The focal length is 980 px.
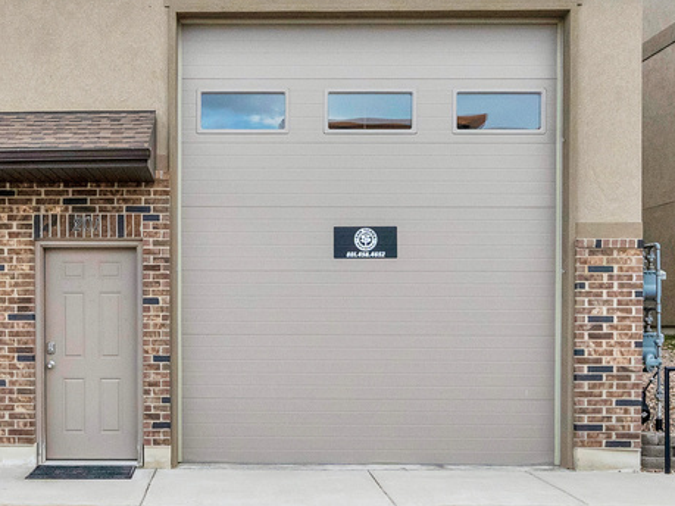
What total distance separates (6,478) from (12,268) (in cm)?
212

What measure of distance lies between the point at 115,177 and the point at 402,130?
3.10 m

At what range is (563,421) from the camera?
35.3ft

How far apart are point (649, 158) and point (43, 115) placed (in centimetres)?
1334

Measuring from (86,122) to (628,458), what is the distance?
6474 millimetres

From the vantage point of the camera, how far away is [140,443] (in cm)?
1007

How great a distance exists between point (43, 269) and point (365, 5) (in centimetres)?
437

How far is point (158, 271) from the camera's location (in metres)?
9.98

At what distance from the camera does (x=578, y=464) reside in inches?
418

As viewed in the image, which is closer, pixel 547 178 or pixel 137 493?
pixel 137 493

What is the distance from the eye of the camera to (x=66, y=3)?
996 centimetres

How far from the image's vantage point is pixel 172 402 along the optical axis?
10.1 metres

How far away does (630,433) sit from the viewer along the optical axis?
10680mm

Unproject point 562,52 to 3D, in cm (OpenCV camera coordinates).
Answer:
(232, -212, 1082)

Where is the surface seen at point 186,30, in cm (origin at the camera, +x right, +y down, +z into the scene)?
(-162, -240, 1038)

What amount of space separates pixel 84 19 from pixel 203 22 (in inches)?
50.1

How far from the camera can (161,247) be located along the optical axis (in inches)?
393

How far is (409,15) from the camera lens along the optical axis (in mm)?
10560

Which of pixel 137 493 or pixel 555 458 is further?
pixel 555 458

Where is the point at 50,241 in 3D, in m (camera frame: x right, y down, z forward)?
(-2.97, -0.11, 9.90)

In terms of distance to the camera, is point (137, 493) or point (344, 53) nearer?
point (137, 493)
